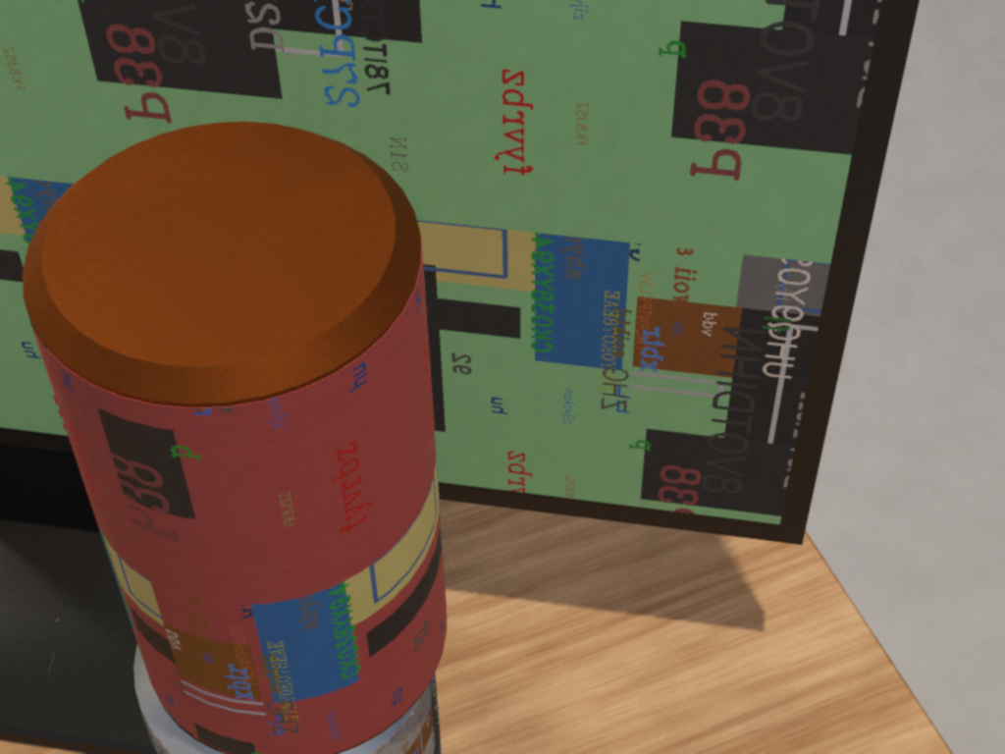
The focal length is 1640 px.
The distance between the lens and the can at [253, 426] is 25.6 centimeters.
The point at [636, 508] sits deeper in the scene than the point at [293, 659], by 26.1 centimeters.
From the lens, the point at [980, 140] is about 213.8 centimeters away.
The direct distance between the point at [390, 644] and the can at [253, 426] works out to 8.0 centimeters.
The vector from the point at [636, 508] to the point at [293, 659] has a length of 27.5 centimeters.
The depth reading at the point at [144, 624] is 31.5 centimeters.
